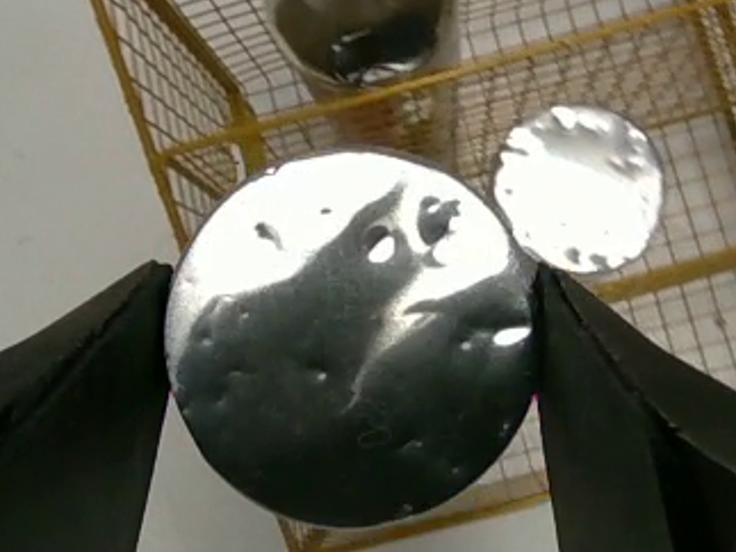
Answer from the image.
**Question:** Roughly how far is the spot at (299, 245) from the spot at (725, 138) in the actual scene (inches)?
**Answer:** 15.4 inches

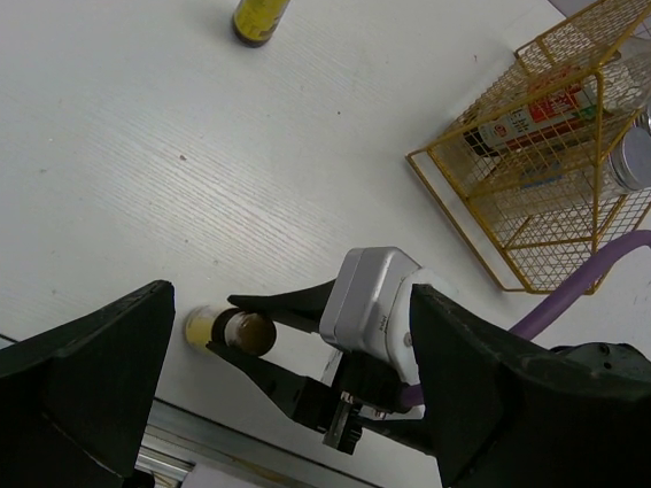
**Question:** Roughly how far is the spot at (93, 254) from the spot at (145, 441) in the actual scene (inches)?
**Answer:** 6.9 inches

